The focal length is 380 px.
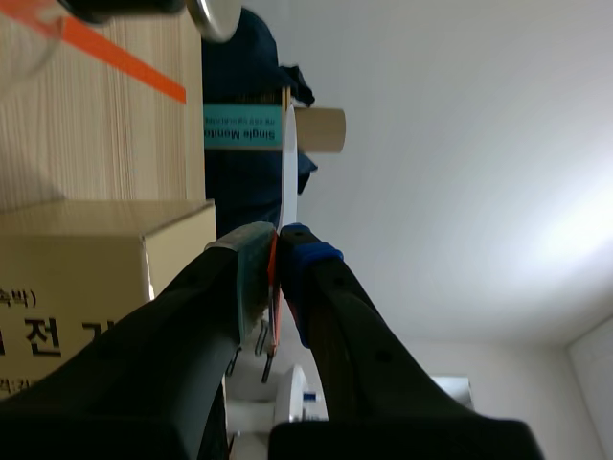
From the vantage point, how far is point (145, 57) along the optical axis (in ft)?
1.20

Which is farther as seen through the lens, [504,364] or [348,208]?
[504,364]

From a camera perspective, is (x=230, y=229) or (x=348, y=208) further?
(x=348, y=208)

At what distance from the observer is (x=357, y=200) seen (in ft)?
4.86

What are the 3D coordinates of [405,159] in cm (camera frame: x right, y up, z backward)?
(32.2, 23.7, -129.6)

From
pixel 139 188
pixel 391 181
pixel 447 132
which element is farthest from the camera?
pixel 391 181

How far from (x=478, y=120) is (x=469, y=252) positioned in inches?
29.19

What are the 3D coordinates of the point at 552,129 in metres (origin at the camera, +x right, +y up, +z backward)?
(0.759, 0.311, -1.172)

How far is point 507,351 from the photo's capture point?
2.59 m

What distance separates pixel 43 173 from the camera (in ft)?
0.80

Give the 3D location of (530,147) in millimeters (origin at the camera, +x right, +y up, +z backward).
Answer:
(719, 267, -1225)

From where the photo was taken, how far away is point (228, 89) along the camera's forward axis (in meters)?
0.59

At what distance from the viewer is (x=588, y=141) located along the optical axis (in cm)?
119.9

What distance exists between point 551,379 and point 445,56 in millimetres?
2438

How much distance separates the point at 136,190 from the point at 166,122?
0.10 metres

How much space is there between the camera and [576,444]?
90.60 inches

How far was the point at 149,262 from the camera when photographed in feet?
0.55

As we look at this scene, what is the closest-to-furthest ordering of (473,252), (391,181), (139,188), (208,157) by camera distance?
(139,188)
(208,157)
(391,181)
(473,252)

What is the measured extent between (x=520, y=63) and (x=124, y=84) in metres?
1.05

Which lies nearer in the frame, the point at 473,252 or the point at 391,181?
the point at 391,181

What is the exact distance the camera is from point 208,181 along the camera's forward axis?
0.59m

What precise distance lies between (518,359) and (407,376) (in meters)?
3.01

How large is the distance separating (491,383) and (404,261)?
137.6 centimetres
